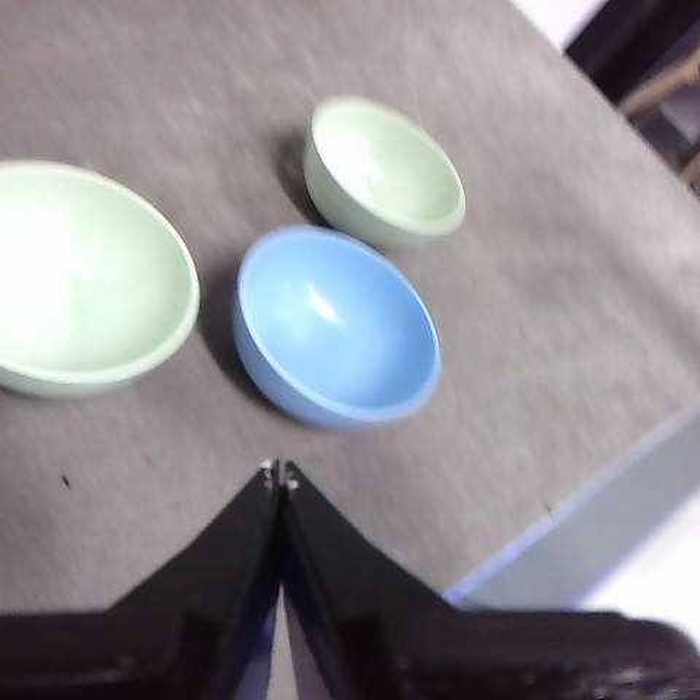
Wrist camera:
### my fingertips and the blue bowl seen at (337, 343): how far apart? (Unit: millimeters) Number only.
318

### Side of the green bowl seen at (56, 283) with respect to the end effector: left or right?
left

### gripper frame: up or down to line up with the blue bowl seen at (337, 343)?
down

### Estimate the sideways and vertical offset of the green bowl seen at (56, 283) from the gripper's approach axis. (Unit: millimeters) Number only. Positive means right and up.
[-127, -24]

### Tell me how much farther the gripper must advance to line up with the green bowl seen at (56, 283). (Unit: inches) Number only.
9.9

